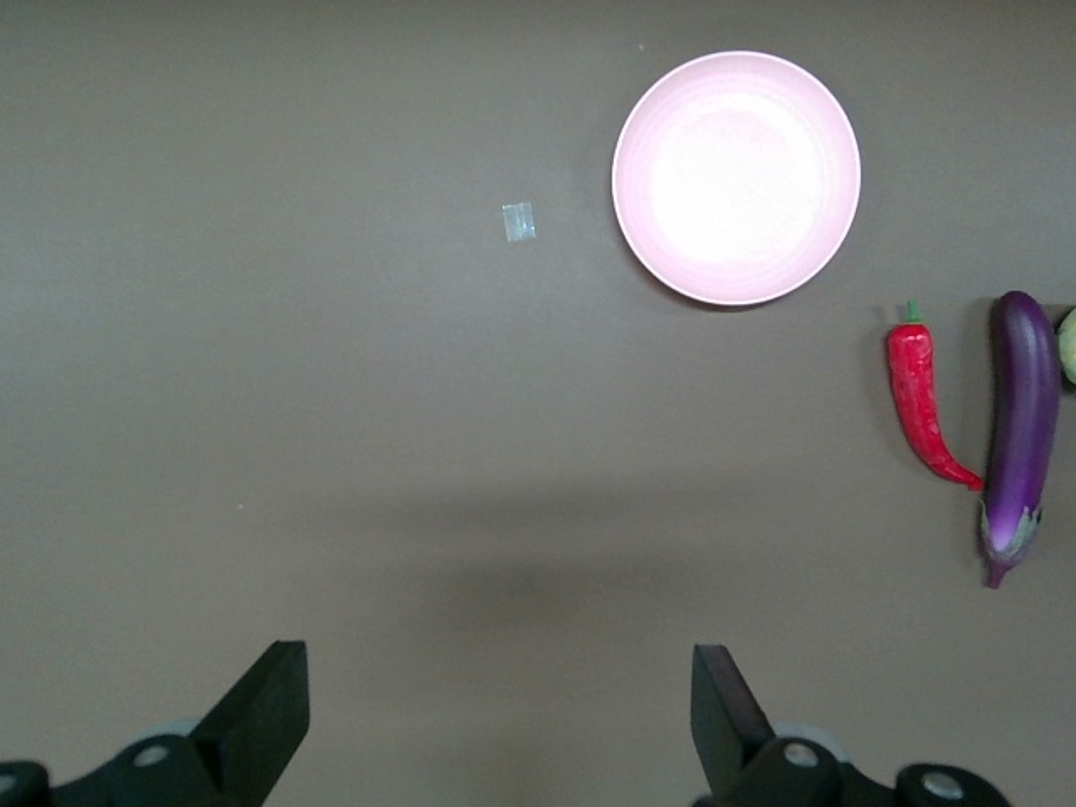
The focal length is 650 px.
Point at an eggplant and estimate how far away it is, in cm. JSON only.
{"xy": [1021, 332], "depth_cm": 51.5}
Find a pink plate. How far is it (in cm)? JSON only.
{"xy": [737, 155], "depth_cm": 53.0}
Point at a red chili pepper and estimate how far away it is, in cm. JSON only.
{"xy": [910, 343], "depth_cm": 51.9}
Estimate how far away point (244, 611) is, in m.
0.583
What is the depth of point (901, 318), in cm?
54.6
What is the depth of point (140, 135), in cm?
54.5
